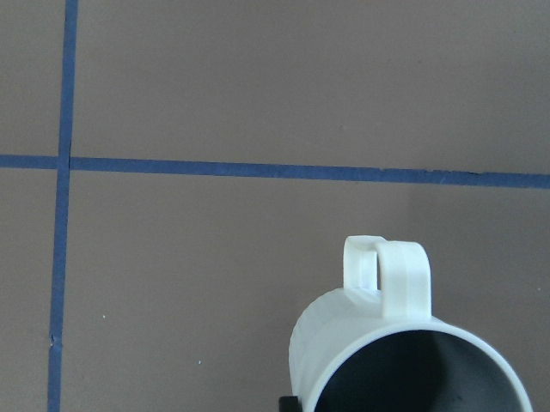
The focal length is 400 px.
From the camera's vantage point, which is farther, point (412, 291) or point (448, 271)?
point (448, 271)

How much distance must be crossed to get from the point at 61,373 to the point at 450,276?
294 millimetres

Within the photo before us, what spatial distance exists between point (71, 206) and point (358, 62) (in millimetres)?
236

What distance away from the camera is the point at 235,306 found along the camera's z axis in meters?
0.290

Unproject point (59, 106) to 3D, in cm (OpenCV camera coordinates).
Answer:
(-16.3, -7.8, 30.2)

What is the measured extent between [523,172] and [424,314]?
6.24 inches

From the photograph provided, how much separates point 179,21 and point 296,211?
0.542ft

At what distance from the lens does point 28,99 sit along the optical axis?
303 millimetres

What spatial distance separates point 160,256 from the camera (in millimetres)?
295

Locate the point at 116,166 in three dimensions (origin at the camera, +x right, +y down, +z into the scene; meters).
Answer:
(-0.118, -0.031, 0.298)

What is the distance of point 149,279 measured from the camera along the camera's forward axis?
0.295 metres

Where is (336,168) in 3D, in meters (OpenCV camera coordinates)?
(0.044, -0.028, 0.285)

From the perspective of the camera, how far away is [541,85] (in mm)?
275

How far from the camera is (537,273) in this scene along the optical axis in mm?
275

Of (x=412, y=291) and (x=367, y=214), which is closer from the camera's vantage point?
(x=412, y=291)

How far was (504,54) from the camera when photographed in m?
0.277

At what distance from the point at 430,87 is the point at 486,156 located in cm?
6.2

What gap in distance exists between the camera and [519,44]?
27.7cm

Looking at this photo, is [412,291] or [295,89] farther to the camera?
[295,89]

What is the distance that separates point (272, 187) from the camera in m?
0.289

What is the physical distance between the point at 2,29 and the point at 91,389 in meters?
0.283
